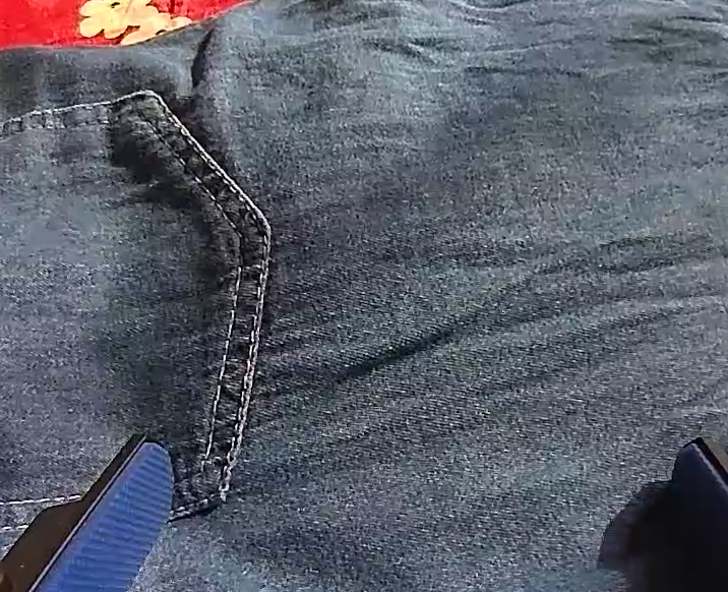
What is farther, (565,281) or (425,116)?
(425,116)

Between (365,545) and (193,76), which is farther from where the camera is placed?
(193,76)

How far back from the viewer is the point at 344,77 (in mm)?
152

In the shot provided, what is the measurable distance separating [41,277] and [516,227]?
0.105 metres

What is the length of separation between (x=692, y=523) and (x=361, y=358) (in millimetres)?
70

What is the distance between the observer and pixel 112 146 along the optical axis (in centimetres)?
14.2

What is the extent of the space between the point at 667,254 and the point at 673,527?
6.3 centimetres

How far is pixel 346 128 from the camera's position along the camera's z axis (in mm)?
146

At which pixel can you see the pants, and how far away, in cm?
[420, 260], 13.0 cm

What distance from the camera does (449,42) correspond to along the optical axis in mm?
166

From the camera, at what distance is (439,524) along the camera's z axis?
10.5 centimetres

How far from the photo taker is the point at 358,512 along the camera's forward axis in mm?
106

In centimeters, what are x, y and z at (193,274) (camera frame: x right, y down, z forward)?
(-3.5, -0.4, 12.6)

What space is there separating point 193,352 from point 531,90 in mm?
108

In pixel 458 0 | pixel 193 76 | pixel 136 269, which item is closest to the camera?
pixel 136 269

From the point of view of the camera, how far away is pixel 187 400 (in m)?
0.113

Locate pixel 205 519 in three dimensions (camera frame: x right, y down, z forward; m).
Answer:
(-0.028, 0.039, 0.103)

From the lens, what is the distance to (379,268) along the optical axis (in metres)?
0.129
